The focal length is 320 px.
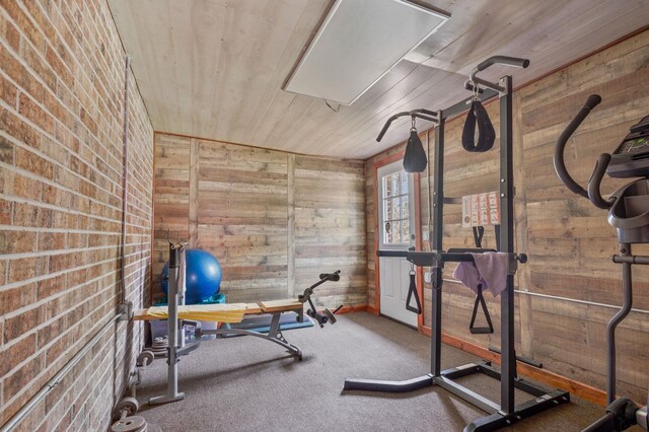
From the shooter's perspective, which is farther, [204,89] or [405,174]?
[405,174]

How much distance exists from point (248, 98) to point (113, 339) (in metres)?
2.11

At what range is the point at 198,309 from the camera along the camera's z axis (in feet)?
8.65

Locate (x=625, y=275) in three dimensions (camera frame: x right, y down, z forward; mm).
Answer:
(1328, 262, 1396)

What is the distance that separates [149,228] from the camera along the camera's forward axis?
3516 millimetres

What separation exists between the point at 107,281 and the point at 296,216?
2840mm

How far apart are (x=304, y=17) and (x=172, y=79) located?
1296mm

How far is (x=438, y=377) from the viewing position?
240cm

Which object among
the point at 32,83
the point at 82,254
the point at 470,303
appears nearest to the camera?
the point at 32,83

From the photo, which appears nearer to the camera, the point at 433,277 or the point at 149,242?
the point at 433,277

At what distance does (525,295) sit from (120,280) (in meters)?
3.07

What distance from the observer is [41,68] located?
104 centimetres

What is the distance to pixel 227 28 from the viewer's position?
6.10 ft

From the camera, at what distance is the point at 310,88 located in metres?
2.52

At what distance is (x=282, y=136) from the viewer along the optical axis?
3840 millimetres

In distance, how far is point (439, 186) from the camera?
246cm

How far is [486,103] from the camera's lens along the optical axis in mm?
2982

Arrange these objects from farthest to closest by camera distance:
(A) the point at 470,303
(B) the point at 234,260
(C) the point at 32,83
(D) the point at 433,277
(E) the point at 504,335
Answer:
1. (B) the point at 234,260
2. (A) the point at 470,303
3. (D) the point at 433,277
4. (E) the point at 504,335
5. (C) the point at 32,83

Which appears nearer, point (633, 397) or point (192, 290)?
point (633, 397)

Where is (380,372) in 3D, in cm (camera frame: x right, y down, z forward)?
(47, 131, 265)

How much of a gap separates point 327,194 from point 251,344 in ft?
7.62

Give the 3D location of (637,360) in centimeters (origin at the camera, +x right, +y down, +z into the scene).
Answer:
(194, 89, 196)

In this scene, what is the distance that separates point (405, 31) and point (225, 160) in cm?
294
